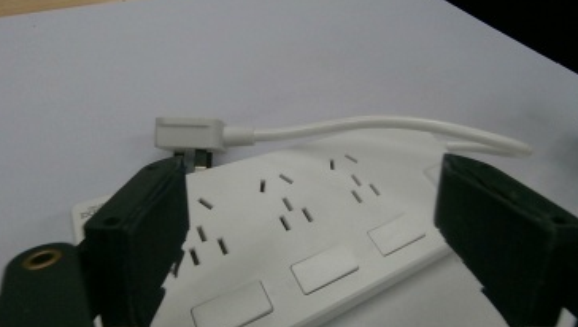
### how far is the flat white plug at pixel [191, 134] from point [315, 94] in real life
~0.129m

### Is the flat white plug at pixel [191, 134] less than 0.071m out from the lens?
no

### Which is at less depth: point [308, 113] or point [542, 273]?
point [542, 273]

### Point [312, 30] farther than point [235, 62] by?
~0.062m

### Please tell me whether point [315, 94] or point [184, 153] is farther from the camera.
point [315, 94]

### How far does point [43, 15] lie from the point of view of this shot?
~0.272m

